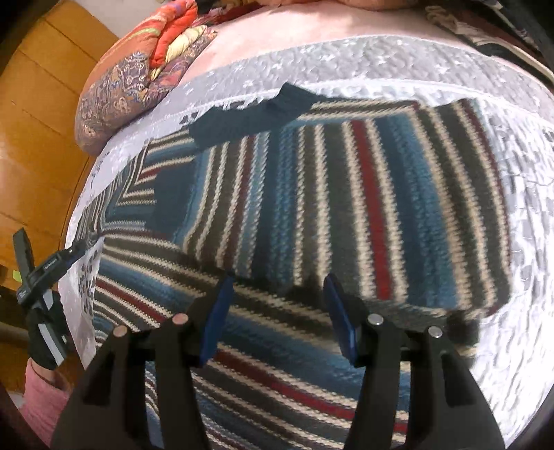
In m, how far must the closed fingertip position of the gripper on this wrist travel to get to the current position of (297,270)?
0.030

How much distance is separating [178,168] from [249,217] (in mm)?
146

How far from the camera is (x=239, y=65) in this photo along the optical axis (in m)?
0.333

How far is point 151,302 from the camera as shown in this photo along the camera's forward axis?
212 millimetres

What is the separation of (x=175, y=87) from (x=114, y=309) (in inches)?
22.27

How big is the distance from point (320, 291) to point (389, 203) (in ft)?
0.263

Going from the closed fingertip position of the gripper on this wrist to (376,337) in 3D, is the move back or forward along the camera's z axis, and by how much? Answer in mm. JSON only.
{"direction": "back", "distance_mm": 64}

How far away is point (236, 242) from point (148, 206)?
0.596ft

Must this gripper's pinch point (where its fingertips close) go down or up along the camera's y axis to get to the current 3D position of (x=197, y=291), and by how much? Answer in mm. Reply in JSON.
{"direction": "down", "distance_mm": 25}

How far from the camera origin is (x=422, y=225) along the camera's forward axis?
0.391ft

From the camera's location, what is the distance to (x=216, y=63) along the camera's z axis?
391 mm

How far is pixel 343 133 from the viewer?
0.174m

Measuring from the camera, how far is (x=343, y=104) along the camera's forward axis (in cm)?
18.7

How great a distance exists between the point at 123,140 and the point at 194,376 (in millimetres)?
637

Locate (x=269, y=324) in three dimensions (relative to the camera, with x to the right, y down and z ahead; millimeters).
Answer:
(-6, 75, 152)

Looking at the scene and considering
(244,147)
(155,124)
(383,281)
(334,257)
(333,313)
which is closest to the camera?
(333,313)

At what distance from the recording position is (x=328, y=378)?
0.121 meters

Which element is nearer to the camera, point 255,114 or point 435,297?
point 435,297

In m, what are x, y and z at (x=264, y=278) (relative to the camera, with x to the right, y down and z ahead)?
(-0.011, 0.040, 0.164)

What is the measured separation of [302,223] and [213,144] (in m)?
0.165

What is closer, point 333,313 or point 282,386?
point 333,313

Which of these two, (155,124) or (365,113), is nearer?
(365,113)

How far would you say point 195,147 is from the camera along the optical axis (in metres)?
0.260

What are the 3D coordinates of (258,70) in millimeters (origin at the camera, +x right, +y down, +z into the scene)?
(-35, -276, 298)

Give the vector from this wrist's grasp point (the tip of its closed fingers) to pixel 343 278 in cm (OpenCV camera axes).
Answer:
(4.3, -0.2, 0.6)

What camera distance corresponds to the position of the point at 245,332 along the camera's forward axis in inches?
6.19

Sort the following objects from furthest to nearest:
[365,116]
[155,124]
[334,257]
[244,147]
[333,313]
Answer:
[155,124]
[244,147]
[365,116]
[334,257]
[333,313]
